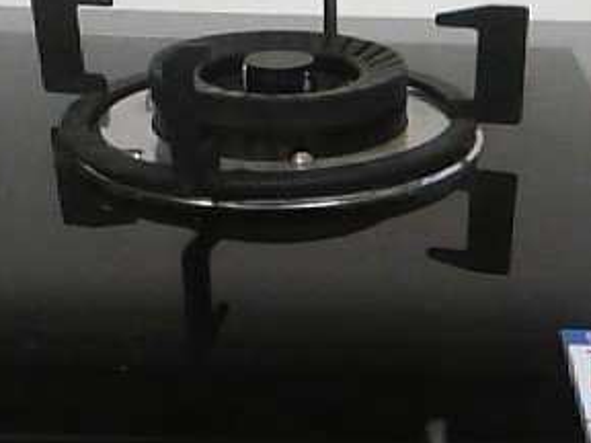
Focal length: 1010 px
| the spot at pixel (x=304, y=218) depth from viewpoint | 14.4 in |
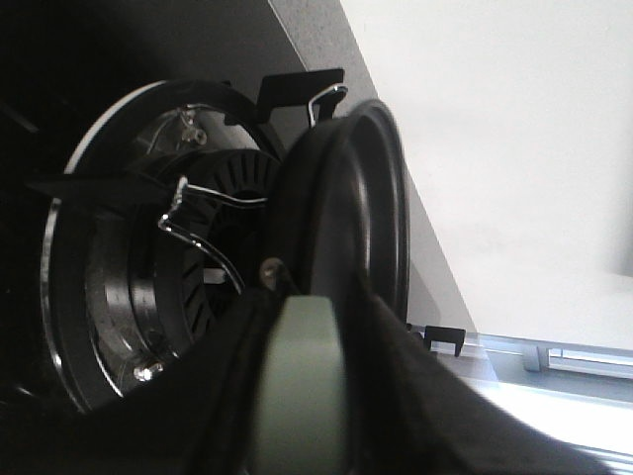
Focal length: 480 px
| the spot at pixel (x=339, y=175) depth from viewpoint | 8.8 in |
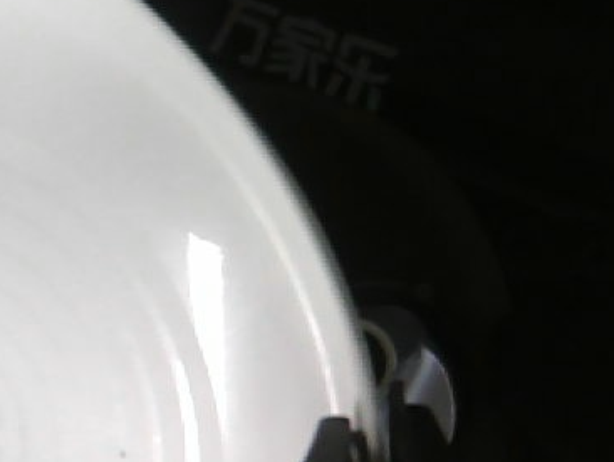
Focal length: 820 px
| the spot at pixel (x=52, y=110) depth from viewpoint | 5.3 in |
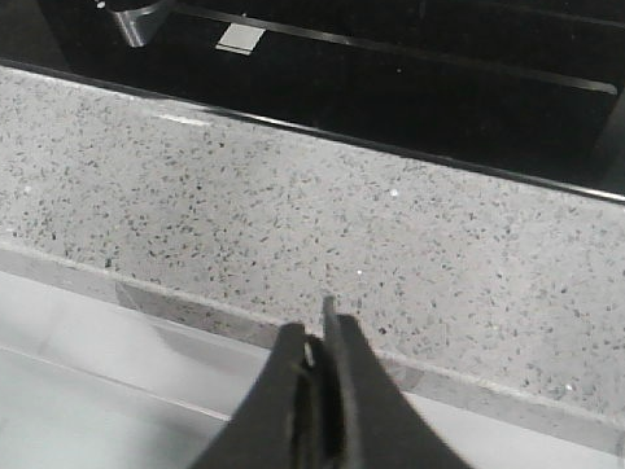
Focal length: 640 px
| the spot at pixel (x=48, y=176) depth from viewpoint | 10.8 in |
